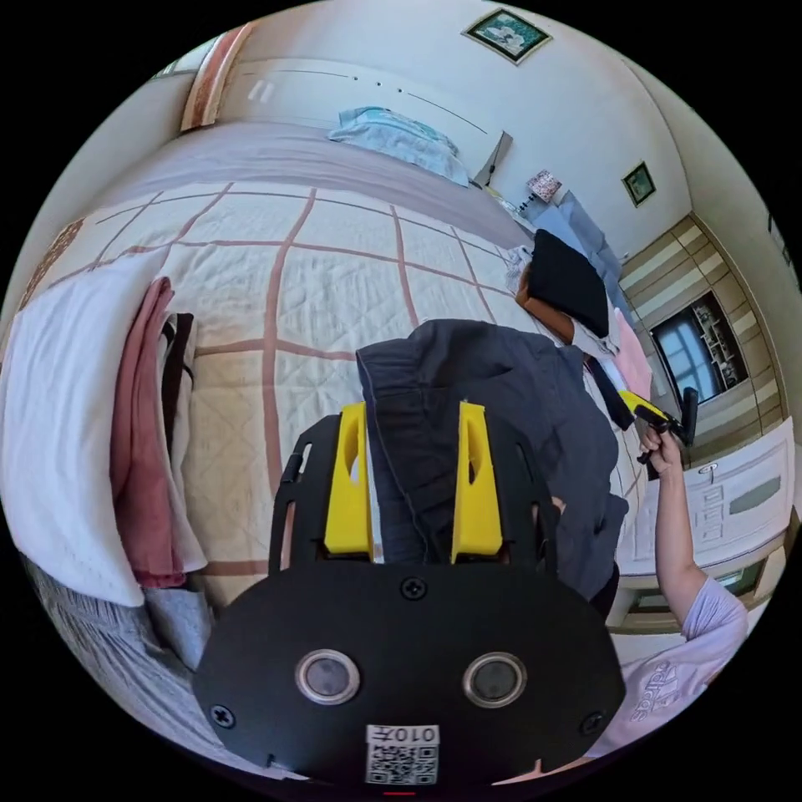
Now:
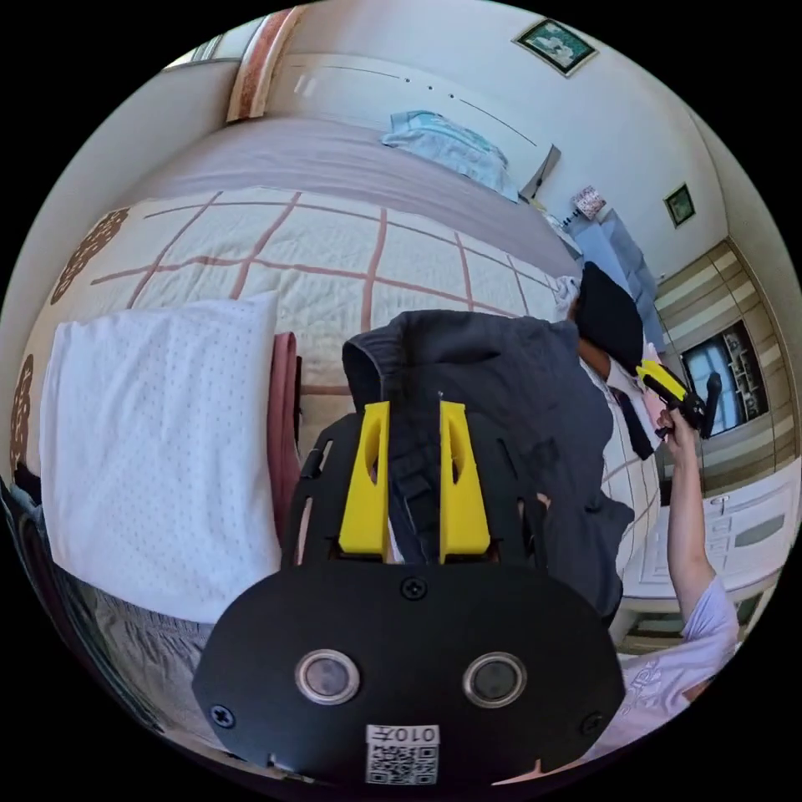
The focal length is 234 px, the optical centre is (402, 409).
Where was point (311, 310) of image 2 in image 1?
[219, 276]
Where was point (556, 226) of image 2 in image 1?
[512, 211]
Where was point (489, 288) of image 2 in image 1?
[427, 251]
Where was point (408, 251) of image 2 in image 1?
[333, 221]
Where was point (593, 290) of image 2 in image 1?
[545, 253]
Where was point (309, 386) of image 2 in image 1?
[205, 347]
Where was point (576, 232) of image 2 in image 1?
[534, 216]
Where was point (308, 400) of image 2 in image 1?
[203, 361]
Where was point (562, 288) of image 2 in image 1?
[514, 257]
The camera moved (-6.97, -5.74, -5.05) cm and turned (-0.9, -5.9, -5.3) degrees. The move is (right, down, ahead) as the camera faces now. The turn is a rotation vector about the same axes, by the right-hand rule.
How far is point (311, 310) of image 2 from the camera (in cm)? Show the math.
In image 1: (219, 276)
Lens distortion: too large to triangulate
Estimated depth ≈ 28.1 cm
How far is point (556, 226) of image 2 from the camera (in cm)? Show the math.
In image 1: (512, 211)
Lens distortion: too large to triangulate
Estimated depth ≈ 138.8 cm
